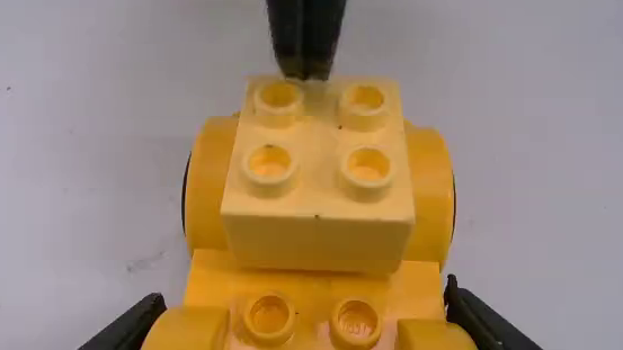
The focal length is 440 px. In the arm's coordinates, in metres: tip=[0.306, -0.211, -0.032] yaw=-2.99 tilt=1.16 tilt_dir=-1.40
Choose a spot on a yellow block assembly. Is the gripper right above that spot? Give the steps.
Yellow block assembly: pixel (317, 245)
Spot straight below the gripper: (307, 315)
Gap right in the picture ≈ 0.002 m
Gap up in the picture ≈ 0.003 m
Picture right, in the arm's axes = (cos(yaw), sin(yaw)) = (cos(-2.99), sin(-2.99)) = (-0.989, -0.151)
Picture up, in the arm's axes = (-sin(yaw), cos(yaw)) = (0.151, -0.989)
Move = gap right × picture right + gap up × picture up = 0.002 × (-0.989, -0.151) + 0.003 × (0.151, -0.989) = (-0.002, -0.003) m
New position = tip + move = (0.306, -0.211) + (-0.002, -0.003) = (0.304, -0.214) m
Distance to move = √((-0.002)² + (-0.003)²) = 0.004 m
Lined up (within 0.02 m)? 0.004 < 0.02, so yes
